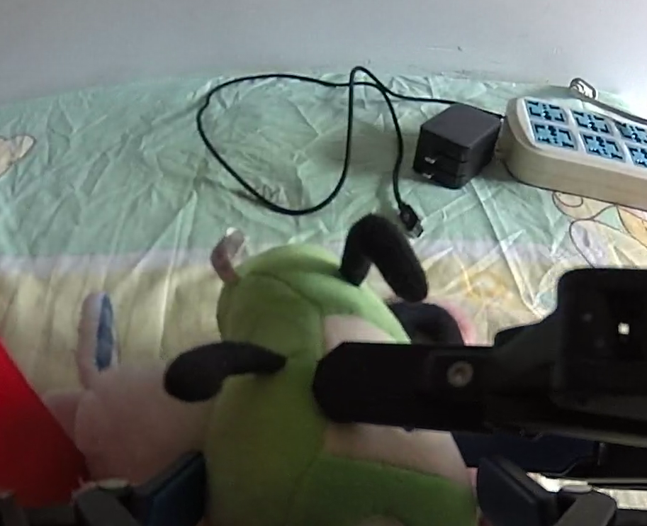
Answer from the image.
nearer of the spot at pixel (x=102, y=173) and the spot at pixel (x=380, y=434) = the spot at pixel (x=380, y=434)
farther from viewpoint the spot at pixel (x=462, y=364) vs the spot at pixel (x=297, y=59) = the spot at pixel (x=297, y=59)
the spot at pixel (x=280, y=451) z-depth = 11.0 cm
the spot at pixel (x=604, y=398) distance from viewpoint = 6.2 cm
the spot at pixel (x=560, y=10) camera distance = 45.1 cm
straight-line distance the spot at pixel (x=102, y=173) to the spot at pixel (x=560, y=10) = 44.9 cm
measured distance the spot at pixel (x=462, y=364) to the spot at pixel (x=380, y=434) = 2.7 cm
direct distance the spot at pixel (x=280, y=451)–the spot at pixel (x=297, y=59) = 45.8 cm
